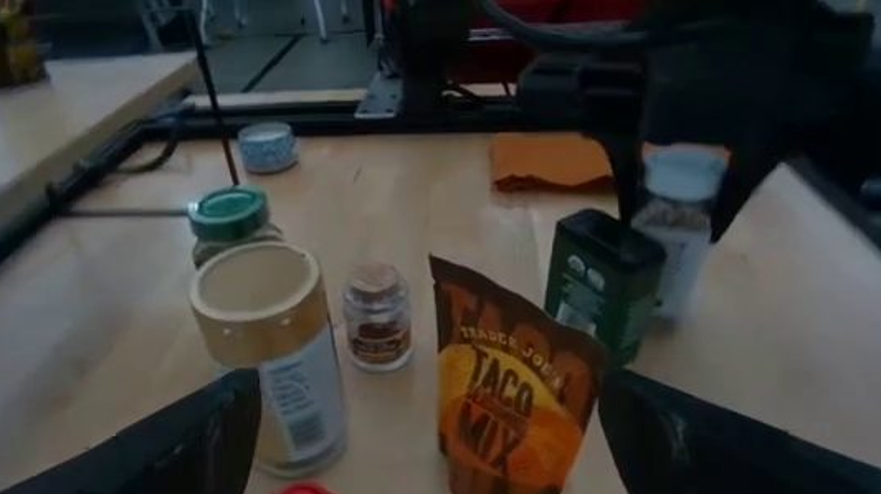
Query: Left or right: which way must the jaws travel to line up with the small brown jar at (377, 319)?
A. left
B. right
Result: A
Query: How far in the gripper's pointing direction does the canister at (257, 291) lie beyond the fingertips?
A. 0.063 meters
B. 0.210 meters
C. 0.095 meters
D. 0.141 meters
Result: D
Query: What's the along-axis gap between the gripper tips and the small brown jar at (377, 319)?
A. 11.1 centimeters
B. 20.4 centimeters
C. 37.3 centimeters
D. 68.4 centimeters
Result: B
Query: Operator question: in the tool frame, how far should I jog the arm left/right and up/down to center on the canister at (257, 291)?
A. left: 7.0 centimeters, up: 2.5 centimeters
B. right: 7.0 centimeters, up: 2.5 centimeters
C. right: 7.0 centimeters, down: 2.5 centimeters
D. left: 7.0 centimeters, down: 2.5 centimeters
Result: D
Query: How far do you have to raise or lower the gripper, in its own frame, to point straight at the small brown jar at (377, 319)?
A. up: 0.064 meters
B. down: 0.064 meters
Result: B
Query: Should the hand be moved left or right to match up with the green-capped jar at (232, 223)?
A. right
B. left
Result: B
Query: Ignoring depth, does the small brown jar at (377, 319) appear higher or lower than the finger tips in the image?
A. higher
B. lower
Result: A
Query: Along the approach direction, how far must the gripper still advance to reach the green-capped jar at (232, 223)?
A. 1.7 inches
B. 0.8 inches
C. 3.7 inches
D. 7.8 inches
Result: D
